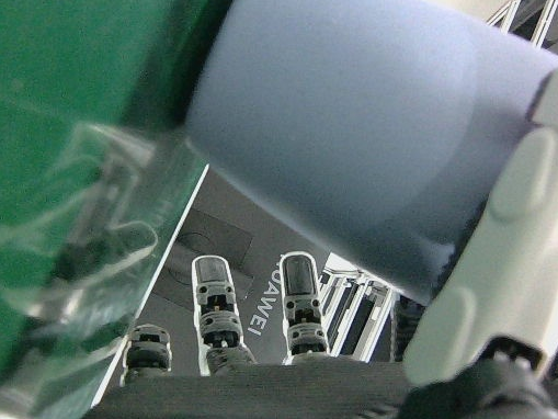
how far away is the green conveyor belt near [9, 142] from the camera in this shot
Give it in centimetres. The range from the camera to the green conveyor belt near [9, 142] is 6 centimetres.
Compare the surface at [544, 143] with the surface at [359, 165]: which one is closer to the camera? Weighing the surface at [544, 143] against the surface at [359, 165] for camera distance, the nearer is the surface at [544, 143].
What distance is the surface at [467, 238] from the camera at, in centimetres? The camera sees the surface at [467, 238] at a depth of 9 centimetres.
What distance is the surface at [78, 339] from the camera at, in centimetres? Along the camera's viewing axis, the surface at [78, 339] is 13 centimetres out.
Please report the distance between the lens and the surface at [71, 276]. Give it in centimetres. Relative to the camera, the surface at [71, 276] sits at a depth of 10 centimetres.
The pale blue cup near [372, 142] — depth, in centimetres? From the viewpoint of this photo, the pale blue cup near [372, 142] is 10 centimetres away.
